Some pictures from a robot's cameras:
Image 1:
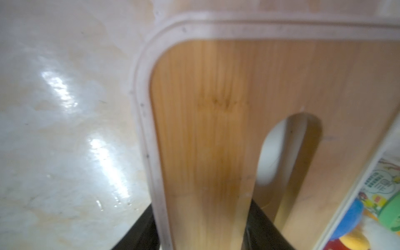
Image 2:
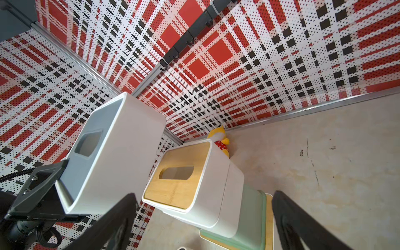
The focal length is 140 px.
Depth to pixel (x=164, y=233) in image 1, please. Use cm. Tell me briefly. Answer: 7.1 cm, roughly.
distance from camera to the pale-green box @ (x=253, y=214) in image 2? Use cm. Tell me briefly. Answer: 30.0 cm.
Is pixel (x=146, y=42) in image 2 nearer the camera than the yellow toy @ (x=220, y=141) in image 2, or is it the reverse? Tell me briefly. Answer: That's pixel (x=146, y=42) in image 2.
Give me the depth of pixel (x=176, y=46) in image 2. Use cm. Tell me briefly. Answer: Depth: 48.5 cm.
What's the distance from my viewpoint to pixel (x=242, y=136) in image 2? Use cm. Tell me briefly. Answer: 67.3 cm from the camera.
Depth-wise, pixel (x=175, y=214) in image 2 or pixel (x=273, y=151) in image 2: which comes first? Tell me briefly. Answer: Pixel (x=175, y=214) in image 2, I think.
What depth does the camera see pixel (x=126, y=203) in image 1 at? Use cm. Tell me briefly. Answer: It's 13.6 cm away.
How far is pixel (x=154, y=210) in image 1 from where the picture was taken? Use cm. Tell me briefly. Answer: I'd say 6.6 cm.
